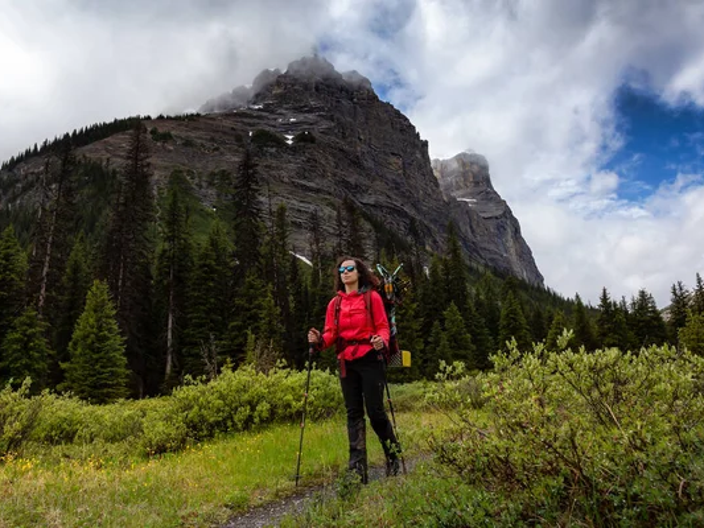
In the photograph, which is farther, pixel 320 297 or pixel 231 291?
pixel 320 297

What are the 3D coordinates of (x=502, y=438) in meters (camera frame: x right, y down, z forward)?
(1.11, 1.30, 3.55)

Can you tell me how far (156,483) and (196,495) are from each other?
68cm

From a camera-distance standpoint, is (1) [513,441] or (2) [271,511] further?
(2) [271,511]

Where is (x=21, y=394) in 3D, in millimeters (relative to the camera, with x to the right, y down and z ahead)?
(-6213, 2450, 8930)

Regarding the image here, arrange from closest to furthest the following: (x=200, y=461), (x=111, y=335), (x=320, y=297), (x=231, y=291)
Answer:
(x=200, y=461)
(x=111, y=335)
(x=231, y=291)
(x=320, y=297)

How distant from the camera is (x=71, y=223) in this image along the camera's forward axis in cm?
3455

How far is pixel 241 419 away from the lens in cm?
1033

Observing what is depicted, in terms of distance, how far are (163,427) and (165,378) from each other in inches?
1057

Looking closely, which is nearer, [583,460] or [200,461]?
[583,460]

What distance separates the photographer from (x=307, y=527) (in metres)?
4.21

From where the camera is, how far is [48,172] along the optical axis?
112 ft

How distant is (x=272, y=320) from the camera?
36503 millimetres

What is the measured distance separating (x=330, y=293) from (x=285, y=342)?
9550mm

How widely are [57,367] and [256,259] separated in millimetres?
15868

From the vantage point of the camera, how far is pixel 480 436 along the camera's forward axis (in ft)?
12.6

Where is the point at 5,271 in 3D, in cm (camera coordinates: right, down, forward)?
(-2140, 46, 2934)

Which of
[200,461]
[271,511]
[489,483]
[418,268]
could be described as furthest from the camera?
[418,268]

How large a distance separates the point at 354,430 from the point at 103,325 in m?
27.5

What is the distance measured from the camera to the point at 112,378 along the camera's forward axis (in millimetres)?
28311

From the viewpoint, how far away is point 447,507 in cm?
345

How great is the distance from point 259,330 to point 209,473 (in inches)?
1143

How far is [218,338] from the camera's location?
121 ft
